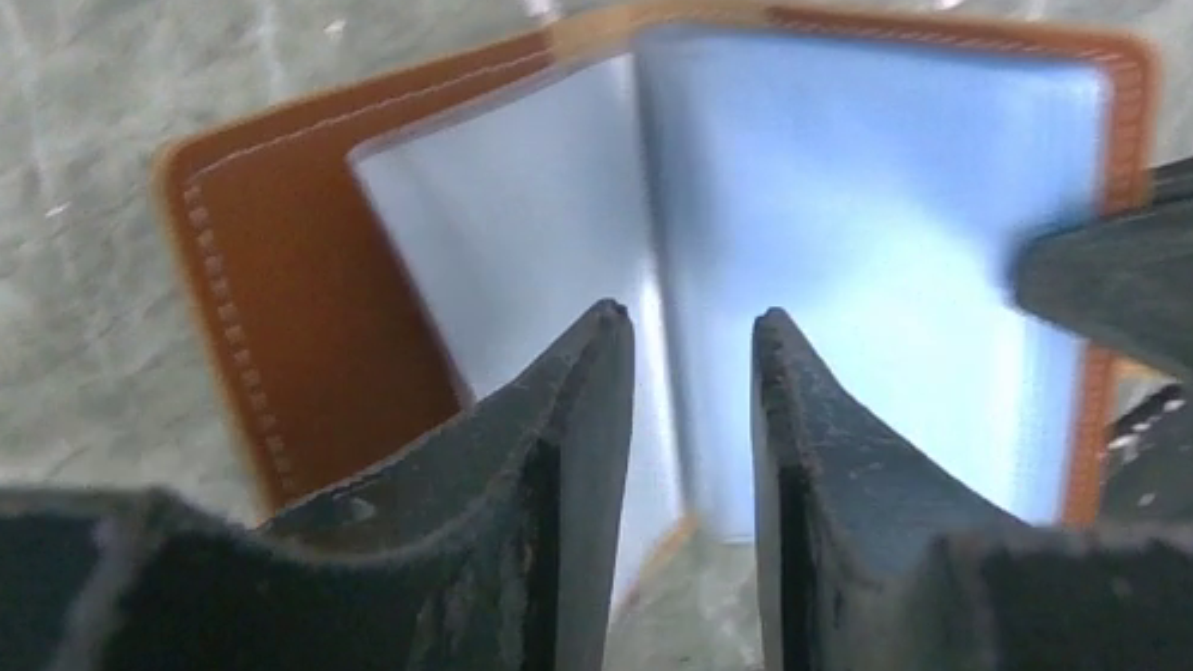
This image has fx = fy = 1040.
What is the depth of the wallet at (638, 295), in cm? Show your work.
Actual span ≈ 12.1 cm
Edges: (211, 361), (1028, 235)
Span in the image = sqrt((1028 - 211)^2 + (361 - 235)^2) = 827 px
Depth = focal length * actual span / span in the image = 1040 * 12.1 / 827 = 15.2 cm
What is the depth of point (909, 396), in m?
0.174
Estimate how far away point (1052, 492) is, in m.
0.178
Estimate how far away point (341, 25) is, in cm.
14.4
